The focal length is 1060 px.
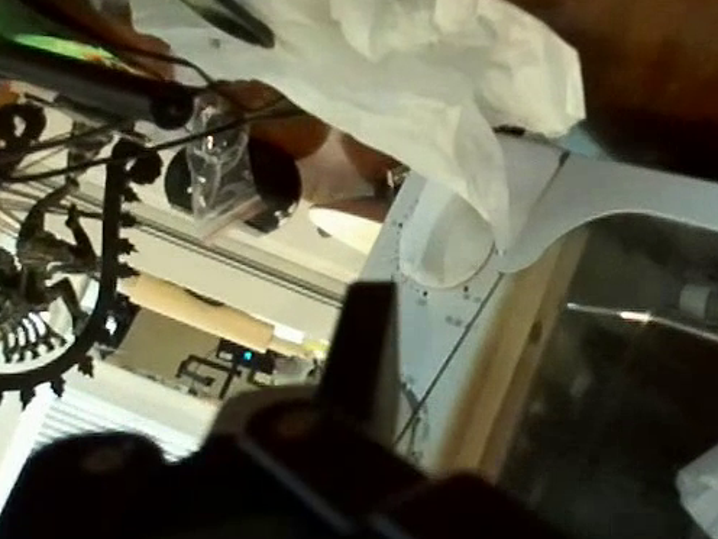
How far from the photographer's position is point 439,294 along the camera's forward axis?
1.235 ft

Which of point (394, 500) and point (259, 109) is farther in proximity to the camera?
point (259, 109)

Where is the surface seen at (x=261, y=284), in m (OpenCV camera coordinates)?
(-0.175, 0.026, 1.999)

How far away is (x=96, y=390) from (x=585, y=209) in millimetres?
2139

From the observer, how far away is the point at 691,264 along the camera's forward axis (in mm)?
389

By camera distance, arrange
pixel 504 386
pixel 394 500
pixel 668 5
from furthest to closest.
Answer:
pixel 504 386 → pixel 668 5 → pixel 394 500

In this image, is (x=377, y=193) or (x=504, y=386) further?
(x=377, y=193)

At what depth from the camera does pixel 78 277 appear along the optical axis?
2.184ft

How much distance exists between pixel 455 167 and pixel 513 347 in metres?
0.065

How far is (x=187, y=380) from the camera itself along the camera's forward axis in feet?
7.913

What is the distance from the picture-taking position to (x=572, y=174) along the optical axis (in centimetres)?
36.1

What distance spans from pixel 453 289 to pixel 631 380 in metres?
0.091

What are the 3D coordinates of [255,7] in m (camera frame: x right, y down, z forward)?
(-0.031, -0.080, 0.325)

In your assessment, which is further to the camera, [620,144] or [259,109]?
[259,109]

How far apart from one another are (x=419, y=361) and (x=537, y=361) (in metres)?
0.042

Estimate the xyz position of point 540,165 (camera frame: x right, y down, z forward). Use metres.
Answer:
(0.064, -0.036, 0.366)

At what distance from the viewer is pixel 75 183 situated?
0.675 metres

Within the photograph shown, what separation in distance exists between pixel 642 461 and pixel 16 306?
39.8 cm

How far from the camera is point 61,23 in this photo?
59.9cm

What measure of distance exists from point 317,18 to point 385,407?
208mm

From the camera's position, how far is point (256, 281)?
1999mm

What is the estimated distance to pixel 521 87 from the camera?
1.054 feet

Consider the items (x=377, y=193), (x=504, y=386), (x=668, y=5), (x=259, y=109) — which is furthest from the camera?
(x=377, y=193)
